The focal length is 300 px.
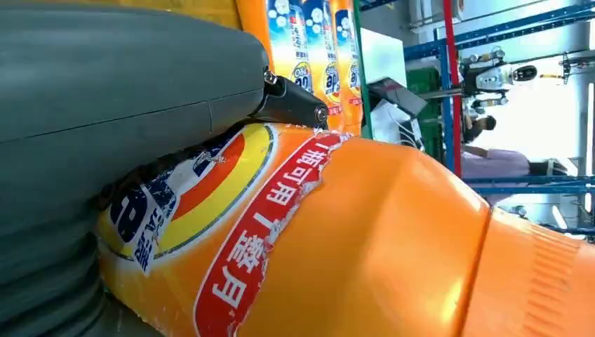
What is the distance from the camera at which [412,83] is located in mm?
2487

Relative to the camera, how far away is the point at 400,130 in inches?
42.06
